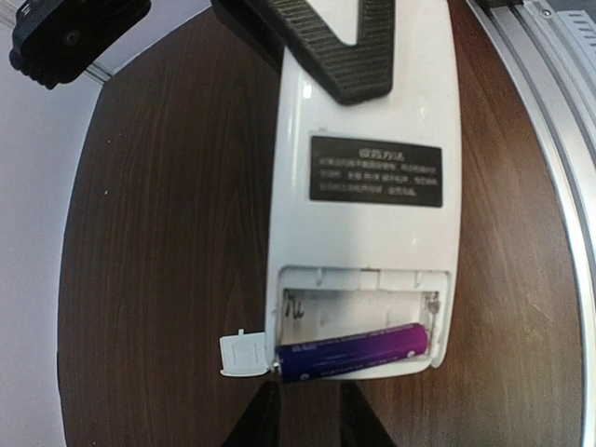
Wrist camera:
Q1. Which is at a greater distance from the camera, the spot at (x=516, y=264) or the spot at (x=82, y=137)?
A1. spot at (x=82, y=137)

Q2. What distance separates the spot at (x=382, y=93) from the camera (centimetres)? Number only.
A2. 7.2

Q3. i need the depth for the spot at (x=483, y=48)
Give it in centimetres. Number only.
A3. 22.1

